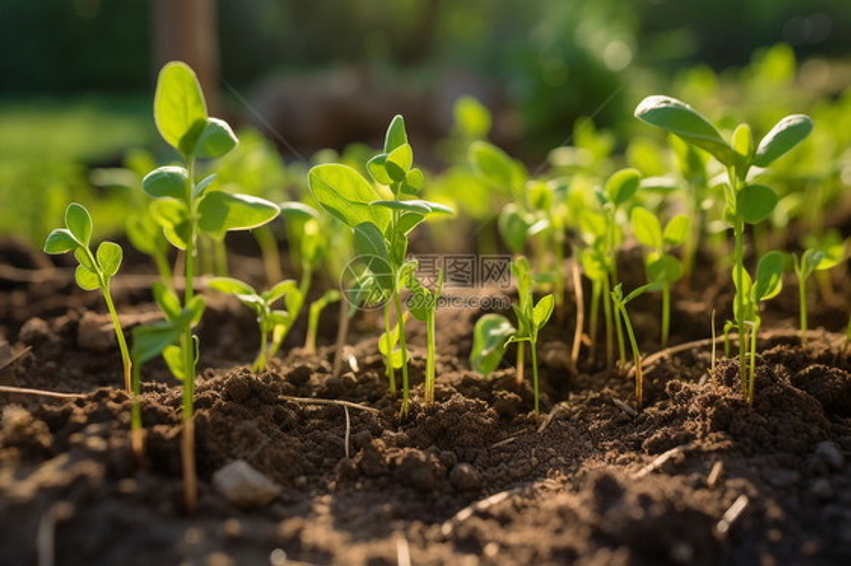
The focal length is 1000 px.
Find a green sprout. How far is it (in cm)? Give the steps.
Location: (193, 220)
Edge pixels: (190, 68), (190, 510)
Apparent size = 510 - 68 = 442 px
Real size ≈ 12.4 cm
Depth = focal length × real size / apparent size = 1000 × 12.4 / 442 = 28.1 cm
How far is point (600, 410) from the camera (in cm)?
33.1
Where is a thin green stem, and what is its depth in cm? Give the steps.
Location: (403, 351)
Edge pixels: (395, 286), (405, 416)
Apparent size = √((405 - 395)² + (416 - 286)²) = 130 px
Real size ≈ 4.0 cm
Depth = focal length × real size / apparent size = 1000 × 4.0 / 130 = 30.8 cm
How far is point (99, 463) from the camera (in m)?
0.263
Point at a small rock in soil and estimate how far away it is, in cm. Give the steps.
Location: (244, 485)
Edge pixels: (214, 474), (277, 495)
Apparent size = √((277 - 214)² + (495 - 474)²) = 66 px
Real size ≈ 1.8 cm
Depth = focal length × real size / apparent size = 1000 × 1.8 / 66 = 27.3 cm
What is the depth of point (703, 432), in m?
0.298
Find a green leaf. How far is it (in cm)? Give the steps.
Location: (685, 124)
Edge pixels: (642, 100), (732, 153)
Apparent size = √((732 - 642)² + (153 - 100)²) = 104 px
Real size ≈ 2.9 cm
Depth = focal length × real size / apparent size = 1000 × 2.9 / 104 = 27.9 cm
